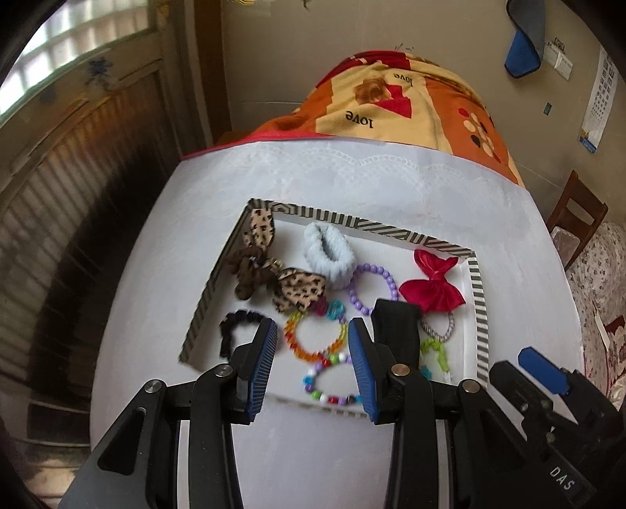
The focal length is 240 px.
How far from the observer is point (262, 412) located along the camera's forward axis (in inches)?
8.15

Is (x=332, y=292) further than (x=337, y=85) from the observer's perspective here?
No

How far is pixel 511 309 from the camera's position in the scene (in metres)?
0.29

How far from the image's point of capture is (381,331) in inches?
9.26

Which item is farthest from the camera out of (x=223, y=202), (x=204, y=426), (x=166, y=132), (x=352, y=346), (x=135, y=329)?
(x=166, y=132)

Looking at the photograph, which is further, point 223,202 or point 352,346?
point 223,202

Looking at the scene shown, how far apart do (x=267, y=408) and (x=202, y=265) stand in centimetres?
19.2

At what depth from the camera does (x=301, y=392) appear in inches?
8.73

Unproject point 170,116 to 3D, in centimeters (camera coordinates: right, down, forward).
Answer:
(-33.7, -34.6, 41.8)

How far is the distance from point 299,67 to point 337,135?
0.34m

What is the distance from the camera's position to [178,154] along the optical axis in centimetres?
50.4

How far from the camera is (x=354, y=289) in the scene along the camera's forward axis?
0.28m

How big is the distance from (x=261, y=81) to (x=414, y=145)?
483mm

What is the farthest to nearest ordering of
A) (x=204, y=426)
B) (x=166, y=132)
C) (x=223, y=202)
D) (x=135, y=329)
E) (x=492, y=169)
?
(x=166, y=132) → (x=492, y=169) → (x=223, y=202) → (x=135, y=329) → (x=204, y=426)

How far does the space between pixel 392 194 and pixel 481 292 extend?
19.5 centimetres

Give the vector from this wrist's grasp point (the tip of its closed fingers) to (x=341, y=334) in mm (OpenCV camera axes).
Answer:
(31, 43, 123)

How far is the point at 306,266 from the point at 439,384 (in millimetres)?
240

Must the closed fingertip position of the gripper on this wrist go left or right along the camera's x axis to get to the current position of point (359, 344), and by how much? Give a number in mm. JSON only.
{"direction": "right", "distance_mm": 20}

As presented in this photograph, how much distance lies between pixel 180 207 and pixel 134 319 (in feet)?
0.61

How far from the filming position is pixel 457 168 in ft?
1.17

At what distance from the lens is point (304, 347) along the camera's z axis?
0.25 m

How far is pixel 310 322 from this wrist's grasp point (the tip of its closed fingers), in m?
0.14

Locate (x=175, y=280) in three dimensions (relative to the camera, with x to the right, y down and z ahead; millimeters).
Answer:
(-178, 22, 275)

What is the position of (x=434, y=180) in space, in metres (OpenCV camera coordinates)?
(0.203, -0.137, 0.350)

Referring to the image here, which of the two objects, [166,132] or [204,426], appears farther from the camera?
[166,132]

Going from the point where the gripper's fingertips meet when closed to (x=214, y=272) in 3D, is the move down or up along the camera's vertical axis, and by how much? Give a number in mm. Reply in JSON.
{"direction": "up", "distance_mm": 24}

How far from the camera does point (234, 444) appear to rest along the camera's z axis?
0.18 metres
